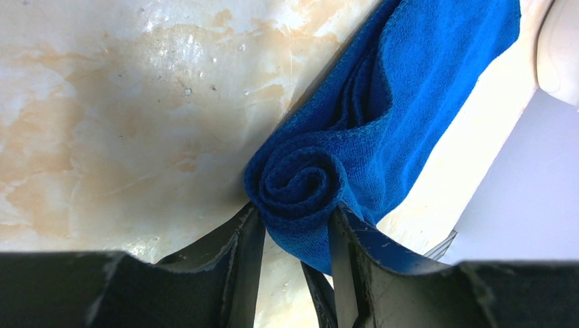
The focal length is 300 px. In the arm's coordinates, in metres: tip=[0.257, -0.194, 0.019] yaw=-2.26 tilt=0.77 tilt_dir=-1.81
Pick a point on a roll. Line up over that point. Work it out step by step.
Roll: pixel (301, 185)
Spot straight below the gripper: (294, 202)
Error right in the image ≈ -0.004 m
Error up in the image ≈ 0.017 m
Image right, in the arm's axes = (cos(yaw), sin(yaw)) = (cos(-2.26), sin(-2.26)) = (-0.636, -0.772)
Image up, in the arm's axes = (-sin(yaw), cos(yaw)) = (0.772, -0.636)
Move = error right × image right + error up × image up = -0.004 × (-0.636, -0.772) + 0.017 × (0.772, -0.636) = (0.016, -0.008) m
New position = tip + move = (0.257, -0.194) + (0.016, -0.008) = (0.273, -0.202) m
Distance to move = √(0.016² + (-0.008)²) = 0.018 m
Lined up to begin with (within 0.02 m)? 0.018 < 0.02, so yes
